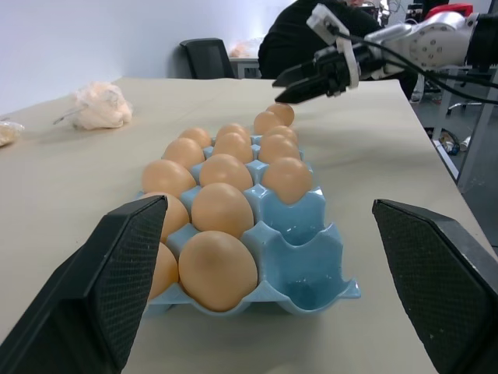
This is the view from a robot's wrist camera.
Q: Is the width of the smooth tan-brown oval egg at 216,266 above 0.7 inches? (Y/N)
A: Y
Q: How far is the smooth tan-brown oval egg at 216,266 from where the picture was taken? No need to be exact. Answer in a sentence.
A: The depth of the smooth tan-brown oval egg at 216,266 is 5 inches.
